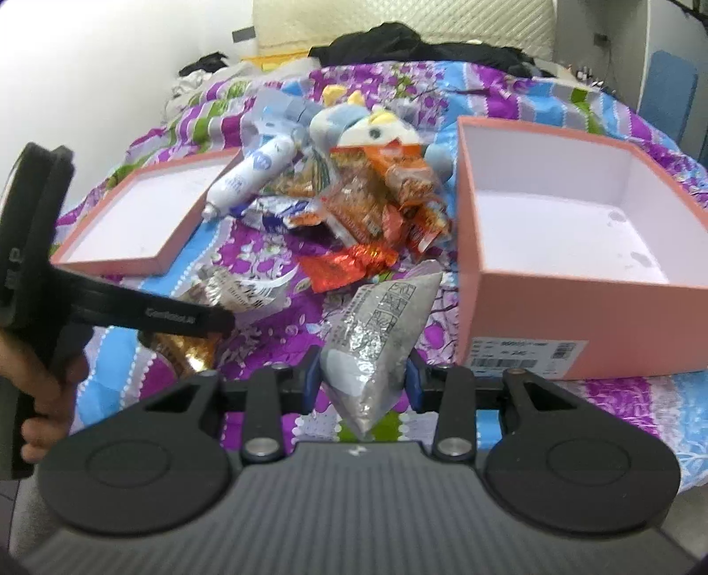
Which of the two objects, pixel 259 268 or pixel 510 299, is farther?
pixel 259 268

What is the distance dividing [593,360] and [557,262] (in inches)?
6.86

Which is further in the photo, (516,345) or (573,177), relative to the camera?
(573,177)

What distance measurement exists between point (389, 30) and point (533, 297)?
1151 millimetres

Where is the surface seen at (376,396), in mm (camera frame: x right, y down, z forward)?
(6, 43, 110)

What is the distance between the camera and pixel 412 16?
1.457 metres

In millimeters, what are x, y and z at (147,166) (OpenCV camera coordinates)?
(-572, -291, 716)

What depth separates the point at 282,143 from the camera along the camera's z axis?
0.569 metres

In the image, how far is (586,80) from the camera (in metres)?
1.446

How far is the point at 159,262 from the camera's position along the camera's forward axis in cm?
37.8

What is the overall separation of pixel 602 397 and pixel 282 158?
59.0cm

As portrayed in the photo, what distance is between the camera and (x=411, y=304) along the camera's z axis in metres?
0.136

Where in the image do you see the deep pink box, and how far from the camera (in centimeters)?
(571, 309), 18.2 centimeters

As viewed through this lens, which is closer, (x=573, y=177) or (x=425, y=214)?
(x=425, y=214)

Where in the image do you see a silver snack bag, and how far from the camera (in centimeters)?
(376, 327), 12.5 centimeters

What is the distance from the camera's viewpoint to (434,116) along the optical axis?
25.55 inches

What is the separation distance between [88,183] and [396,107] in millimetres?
1422

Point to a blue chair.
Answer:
(667, 92)

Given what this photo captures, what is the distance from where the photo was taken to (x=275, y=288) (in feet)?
0.877

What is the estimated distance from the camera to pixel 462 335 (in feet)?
0.826
